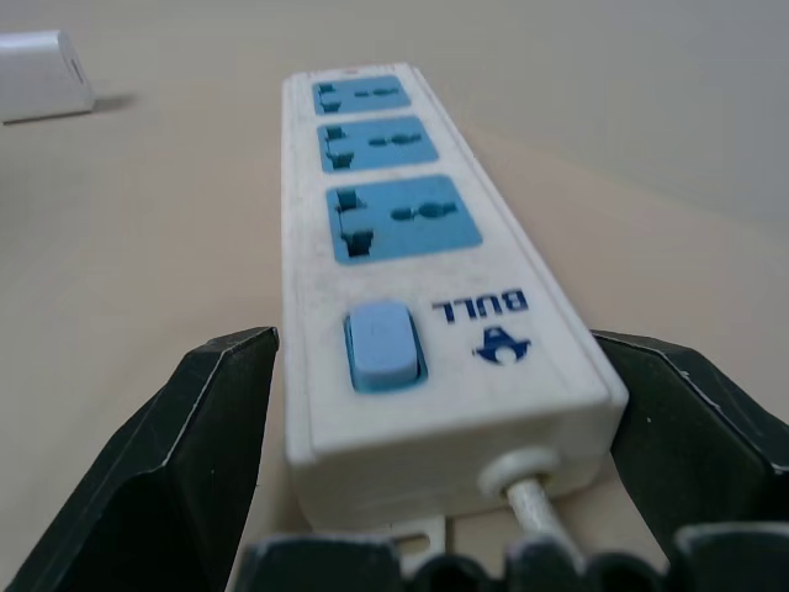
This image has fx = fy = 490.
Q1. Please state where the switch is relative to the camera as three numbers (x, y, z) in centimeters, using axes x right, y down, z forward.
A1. (-0.1, 0.5, 8.2)

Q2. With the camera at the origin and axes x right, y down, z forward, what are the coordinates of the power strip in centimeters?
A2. (1.0, 1.3, 7.8)

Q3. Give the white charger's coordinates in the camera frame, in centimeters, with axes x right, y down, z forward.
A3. (-17.2, -10.7, 24.1)

